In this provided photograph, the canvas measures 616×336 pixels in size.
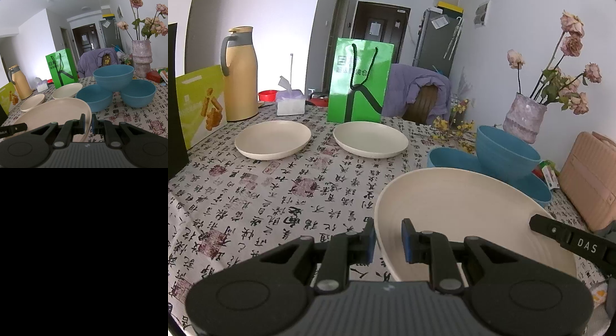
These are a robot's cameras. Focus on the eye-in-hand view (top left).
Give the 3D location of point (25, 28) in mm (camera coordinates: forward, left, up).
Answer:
(2732, 2250, 2208)

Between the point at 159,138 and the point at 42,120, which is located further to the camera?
the point at 42,120

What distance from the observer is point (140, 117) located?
28.7 centimetres

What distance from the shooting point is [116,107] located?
1.249 feet

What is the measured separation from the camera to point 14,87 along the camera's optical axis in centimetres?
72.1

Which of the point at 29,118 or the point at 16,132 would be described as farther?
the point at 29,118

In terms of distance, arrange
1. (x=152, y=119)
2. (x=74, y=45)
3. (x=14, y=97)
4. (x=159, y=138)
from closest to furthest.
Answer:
(x=159, y=138) → (x=152, y=119) → (x=14, y=97) → (x=74, y=45)

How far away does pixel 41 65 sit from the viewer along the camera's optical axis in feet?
10.705

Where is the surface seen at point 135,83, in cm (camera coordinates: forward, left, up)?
(40.2, -23.8, 0.5)

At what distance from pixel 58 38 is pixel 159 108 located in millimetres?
3692

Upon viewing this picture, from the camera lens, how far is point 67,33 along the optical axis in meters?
4.151

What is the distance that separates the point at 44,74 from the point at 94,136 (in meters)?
3.508

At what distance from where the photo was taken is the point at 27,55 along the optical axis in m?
3.178

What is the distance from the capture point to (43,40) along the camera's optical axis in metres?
2.868

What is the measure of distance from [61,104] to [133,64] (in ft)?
7.220

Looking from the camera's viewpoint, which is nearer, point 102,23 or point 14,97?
point 14,97

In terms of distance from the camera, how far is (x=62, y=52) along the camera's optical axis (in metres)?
0.668

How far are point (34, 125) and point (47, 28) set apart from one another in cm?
336.8

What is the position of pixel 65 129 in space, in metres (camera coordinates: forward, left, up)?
(0.076, 0.017, -0.040)

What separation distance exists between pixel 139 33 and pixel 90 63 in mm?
930

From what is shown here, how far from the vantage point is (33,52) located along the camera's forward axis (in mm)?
3102

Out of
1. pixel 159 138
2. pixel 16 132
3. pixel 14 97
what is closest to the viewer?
pixel 159 138

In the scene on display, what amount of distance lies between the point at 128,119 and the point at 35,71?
3.780 meters
